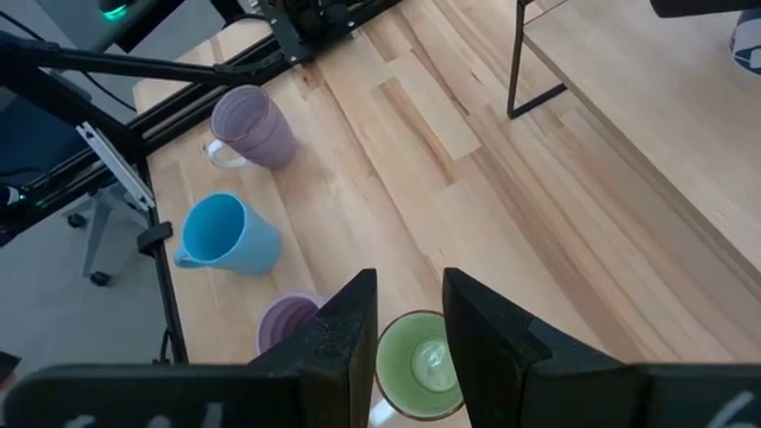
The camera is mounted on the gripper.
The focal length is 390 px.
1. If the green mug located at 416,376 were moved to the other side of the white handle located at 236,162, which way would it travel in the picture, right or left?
left
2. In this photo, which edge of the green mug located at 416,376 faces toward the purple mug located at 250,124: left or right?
left
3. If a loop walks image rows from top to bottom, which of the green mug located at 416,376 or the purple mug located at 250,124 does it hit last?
the green mug
